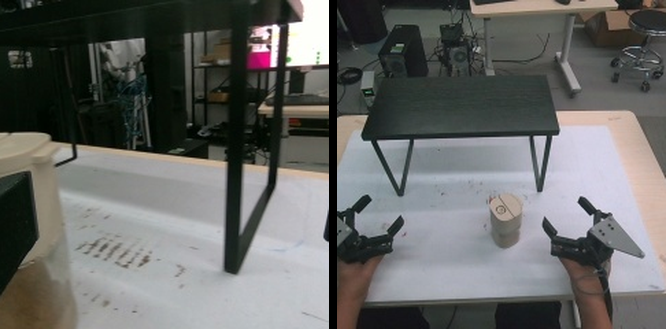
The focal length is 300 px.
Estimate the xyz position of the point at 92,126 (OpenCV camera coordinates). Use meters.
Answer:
(-0.493, -0.257, 2.017)

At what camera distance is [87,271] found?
247 millimetres

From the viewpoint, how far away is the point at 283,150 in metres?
1.676

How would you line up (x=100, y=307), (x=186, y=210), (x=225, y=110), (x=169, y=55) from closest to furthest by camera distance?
(x=100, y=307)
(x=186, y=210)
(x=169, y=55)
(x=225, y=110)

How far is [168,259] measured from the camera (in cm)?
26.0

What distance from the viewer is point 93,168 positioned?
1.658ft

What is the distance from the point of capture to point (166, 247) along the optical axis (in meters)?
0.278

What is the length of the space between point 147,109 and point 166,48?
51.8 centimetres

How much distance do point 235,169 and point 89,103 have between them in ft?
7.065

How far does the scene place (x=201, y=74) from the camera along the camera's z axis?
3398 mm

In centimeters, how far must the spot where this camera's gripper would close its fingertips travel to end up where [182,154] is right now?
163.0

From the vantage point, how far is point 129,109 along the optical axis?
2.439 metres

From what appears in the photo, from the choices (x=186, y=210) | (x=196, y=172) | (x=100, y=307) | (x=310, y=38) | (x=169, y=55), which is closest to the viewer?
(x=100, y=307)

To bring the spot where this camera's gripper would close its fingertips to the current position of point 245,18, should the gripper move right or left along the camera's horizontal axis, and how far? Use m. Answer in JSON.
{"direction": "right", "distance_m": 0.045}

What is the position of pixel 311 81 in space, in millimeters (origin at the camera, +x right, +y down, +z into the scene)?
(1412, -797, 2902)

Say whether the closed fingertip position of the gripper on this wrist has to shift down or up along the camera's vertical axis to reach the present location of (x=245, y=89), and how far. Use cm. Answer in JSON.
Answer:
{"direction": "up", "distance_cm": 5.5}

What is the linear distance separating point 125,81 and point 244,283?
251.3cm

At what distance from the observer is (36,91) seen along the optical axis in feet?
6.779

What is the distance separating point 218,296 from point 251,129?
10.003ft

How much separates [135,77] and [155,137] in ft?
1.813

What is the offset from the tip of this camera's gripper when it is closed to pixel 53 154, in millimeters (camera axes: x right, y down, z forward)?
(-61, -11, 36)

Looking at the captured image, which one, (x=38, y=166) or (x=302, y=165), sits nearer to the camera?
(x=38, y=166)

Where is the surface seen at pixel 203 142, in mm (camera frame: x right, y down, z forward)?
(254, -149, 1976)

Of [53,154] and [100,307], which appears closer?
[53,154]

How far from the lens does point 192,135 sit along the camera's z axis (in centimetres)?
332.4

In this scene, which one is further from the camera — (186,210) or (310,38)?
(310,38)

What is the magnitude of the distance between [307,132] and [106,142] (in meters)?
1.677
